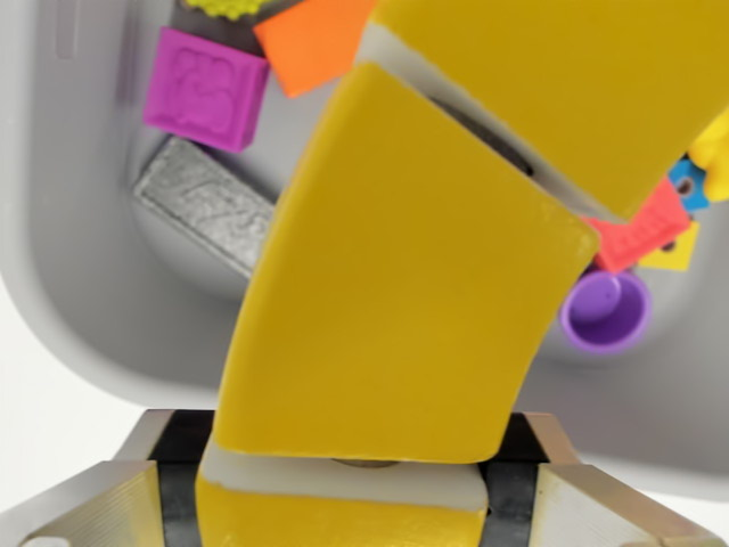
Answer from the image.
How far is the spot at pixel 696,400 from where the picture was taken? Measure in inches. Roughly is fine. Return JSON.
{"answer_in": 15}
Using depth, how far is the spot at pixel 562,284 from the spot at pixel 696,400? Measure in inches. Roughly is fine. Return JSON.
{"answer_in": 14}
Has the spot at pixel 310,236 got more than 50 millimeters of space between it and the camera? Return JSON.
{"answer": true}
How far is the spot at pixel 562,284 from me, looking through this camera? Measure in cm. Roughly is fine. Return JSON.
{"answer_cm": 8}
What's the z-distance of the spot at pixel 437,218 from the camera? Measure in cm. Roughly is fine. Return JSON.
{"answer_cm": 7}
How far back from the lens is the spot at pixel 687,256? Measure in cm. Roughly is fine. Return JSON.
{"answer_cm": 40}
